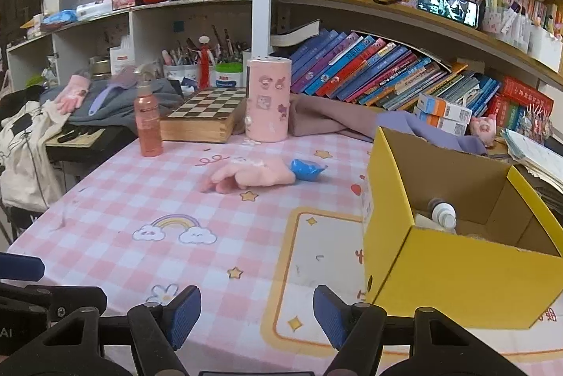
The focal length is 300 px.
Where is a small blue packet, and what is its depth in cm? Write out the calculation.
Position in the image: (306, 169)
Endpoints: (290, 167), (320, 174)
Apparent span = √((320 - 290)² + (174 - 167)²) = 31 px
Actual span ≈ 4.7 cm
Depth = focal length × actual span / apparent span = 300 × 4.7 / 31 = 45.5 cm
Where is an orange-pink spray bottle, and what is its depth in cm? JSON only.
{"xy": [147, 121], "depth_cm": 46.0}
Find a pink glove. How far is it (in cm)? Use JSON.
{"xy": [250, 174], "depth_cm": 40.2}
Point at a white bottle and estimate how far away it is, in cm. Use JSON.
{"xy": [442, 213], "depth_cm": 31.2}
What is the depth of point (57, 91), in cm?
68.2
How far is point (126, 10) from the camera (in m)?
0.65
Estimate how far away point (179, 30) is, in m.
0.86
